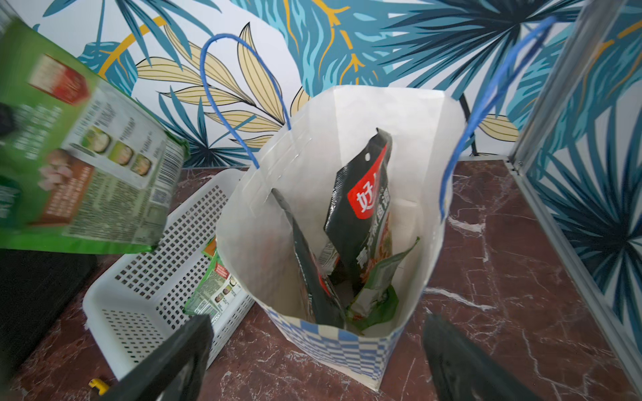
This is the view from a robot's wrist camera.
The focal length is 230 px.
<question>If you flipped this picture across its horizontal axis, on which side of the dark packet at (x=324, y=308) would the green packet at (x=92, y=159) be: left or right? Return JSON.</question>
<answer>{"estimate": "left"}</answer>
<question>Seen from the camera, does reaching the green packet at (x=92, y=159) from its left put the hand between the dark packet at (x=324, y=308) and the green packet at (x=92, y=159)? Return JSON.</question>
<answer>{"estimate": "no"}</answer>
